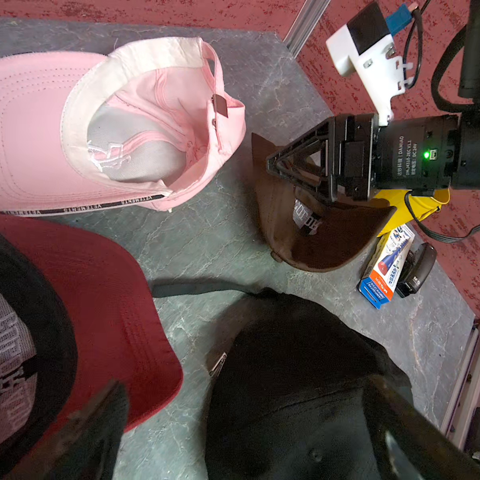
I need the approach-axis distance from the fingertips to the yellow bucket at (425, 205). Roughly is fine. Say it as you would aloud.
thirty-two centimetres
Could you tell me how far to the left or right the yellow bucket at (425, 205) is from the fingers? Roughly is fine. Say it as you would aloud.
twenty-seven centimetres right
